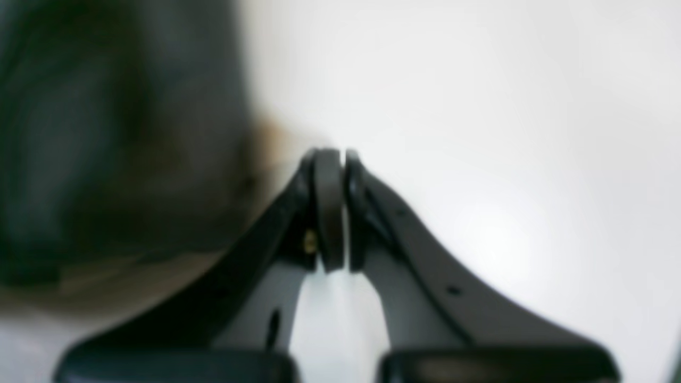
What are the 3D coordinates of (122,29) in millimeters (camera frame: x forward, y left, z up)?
(116, 88, 65)

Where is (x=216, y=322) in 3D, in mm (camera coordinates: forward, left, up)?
(49, 21, -22)

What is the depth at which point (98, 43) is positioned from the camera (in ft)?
0.382

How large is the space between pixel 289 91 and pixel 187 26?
0.048 m

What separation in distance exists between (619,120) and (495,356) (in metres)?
0.140

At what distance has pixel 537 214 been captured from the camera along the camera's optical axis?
0.126 m

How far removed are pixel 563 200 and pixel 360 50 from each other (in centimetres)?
10.8

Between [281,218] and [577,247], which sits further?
[577,247]

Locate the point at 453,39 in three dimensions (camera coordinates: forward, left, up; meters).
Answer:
(0.118, -0.045, 0.062)

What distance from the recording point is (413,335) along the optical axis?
0.066 metres

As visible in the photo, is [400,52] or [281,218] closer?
[281,218]

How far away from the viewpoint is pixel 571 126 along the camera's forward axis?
0.122 meters

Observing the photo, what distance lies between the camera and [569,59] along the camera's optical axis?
0.120 metres

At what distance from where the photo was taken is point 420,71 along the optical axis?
119 mm

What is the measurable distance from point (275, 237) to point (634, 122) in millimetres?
155

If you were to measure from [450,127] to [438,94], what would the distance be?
1.5 cm

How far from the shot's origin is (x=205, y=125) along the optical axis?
12.0cm

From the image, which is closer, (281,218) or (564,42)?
(281,218)

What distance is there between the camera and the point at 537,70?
0.120 meters

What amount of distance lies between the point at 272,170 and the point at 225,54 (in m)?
0.050

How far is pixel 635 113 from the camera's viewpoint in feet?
0.401
